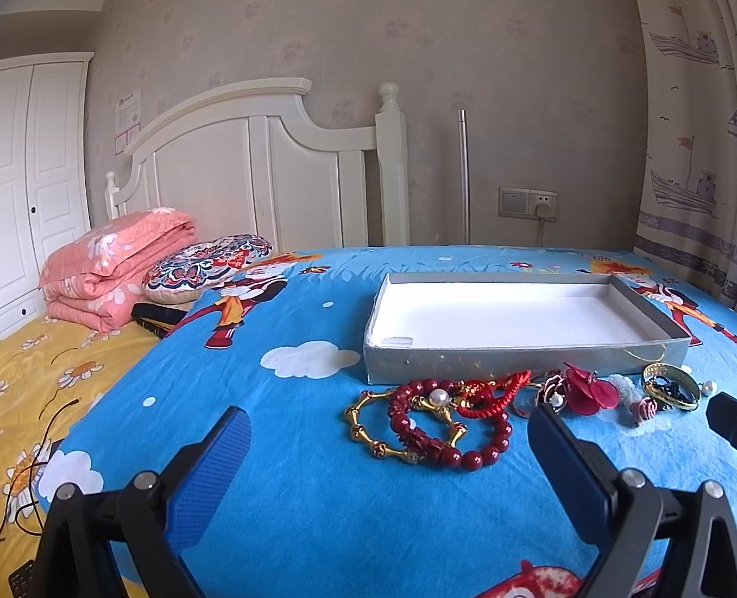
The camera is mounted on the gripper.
1. Who's farther from the camera here, the point at column 631, row 257 or the point at column 300, row 80?
the point at column 300, row 80
2. Now find how far the point at column 467, row 290 is from the point at column 505, row 78.
77.5 centimetres
3. What is the distance between the camera and the point at column 505, row 78?
74.9 centimetres
4. Tell me if the point at column 583, row 71 is farther away than the point at column 427, row 578.
yep
5. what depth is the point at column 287, row 182 at
101.9 centimetres
6. The point at column 467, row 290 is how far from the camera?
37.9 centimetres
7. In three-dimensional space, how far apart are the point at column 631, row 257 and the point at column 287, row 182?
98.9 centimetres
